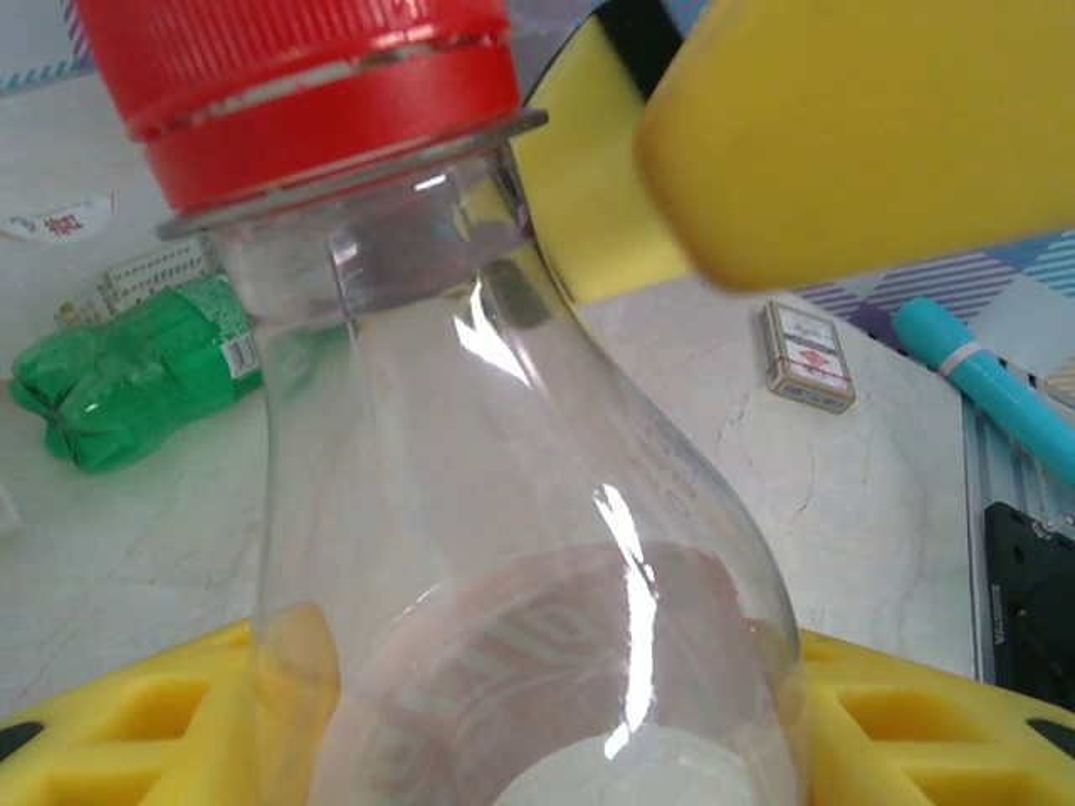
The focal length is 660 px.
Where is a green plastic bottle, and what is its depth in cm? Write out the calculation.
Pixel: (118, 385)
Opposite edges: (110, 319), (168, 434)
Apparent span = sqrt((168 - 110)^2 + (434 - 319)^2) = 129 px
Physical span ≈ 5.5 cm
Depth = focal length * physical span / apparent span = 660 * 5.5 / 129 = 28.1 cm
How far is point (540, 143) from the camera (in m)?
0.123
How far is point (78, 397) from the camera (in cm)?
25.8
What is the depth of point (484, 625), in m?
0.053
